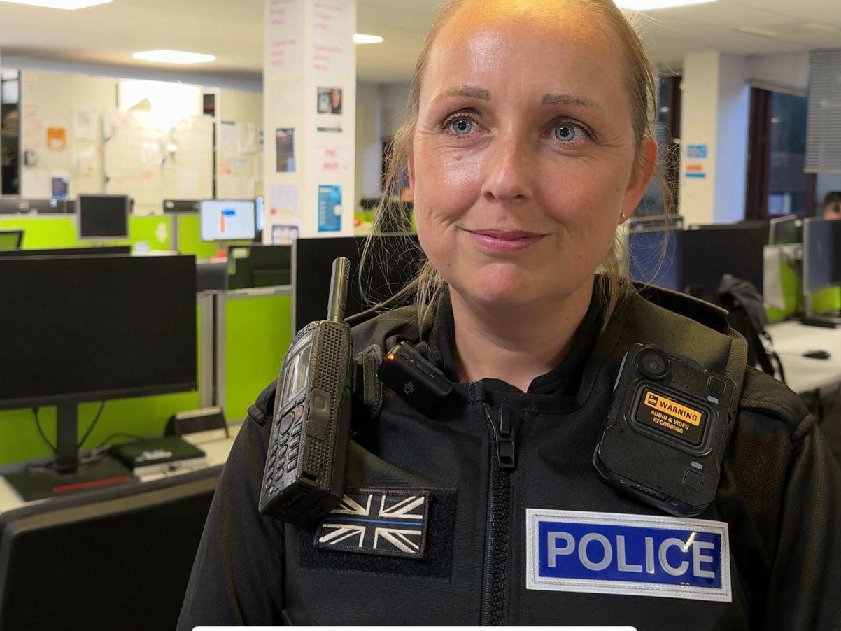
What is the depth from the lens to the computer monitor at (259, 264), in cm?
386.1
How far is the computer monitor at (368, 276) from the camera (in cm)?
277.7
